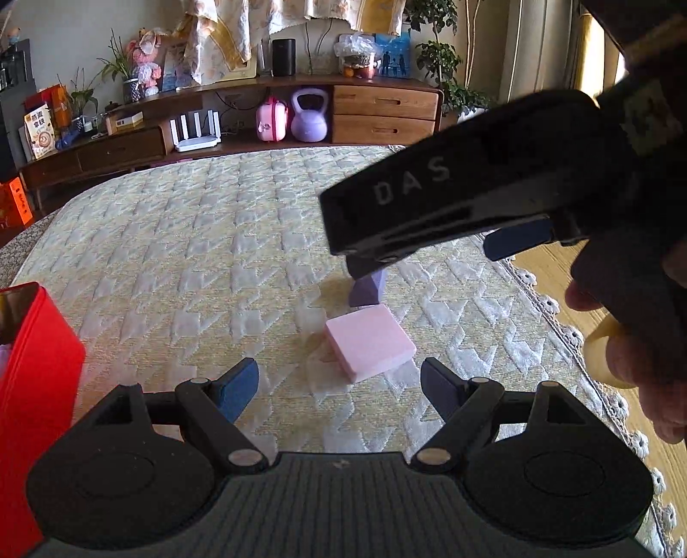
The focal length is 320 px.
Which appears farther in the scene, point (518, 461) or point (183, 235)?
point (183, 235)

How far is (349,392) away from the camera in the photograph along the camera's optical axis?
0.564ft

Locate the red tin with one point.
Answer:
(34, 386)

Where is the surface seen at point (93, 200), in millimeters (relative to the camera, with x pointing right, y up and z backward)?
(-327, 114, -322)

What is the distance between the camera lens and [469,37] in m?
1.142

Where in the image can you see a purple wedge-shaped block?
(367, 287)

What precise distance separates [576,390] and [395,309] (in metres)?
0.144

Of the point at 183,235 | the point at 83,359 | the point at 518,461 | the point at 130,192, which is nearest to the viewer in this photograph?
the point at 518,461

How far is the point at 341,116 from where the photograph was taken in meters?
1.338

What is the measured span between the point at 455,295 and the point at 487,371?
69 millimetres

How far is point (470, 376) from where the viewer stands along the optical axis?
179 mm

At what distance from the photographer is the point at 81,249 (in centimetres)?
26.5

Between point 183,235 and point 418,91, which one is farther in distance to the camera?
point 418,91

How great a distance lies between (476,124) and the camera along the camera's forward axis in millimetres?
62

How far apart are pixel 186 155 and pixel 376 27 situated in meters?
1.151

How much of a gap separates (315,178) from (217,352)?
0.836ft

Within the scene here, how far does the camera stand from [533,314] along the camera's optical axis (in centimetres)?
21.8

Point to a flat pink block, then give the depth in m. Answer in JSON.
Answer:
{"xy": [369, 346], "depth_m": 0.181}

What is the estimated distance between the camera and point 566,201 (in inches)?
2.90

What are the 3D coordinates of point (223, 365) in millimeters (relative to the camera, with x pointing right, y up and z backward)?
(-70, -47, -180)
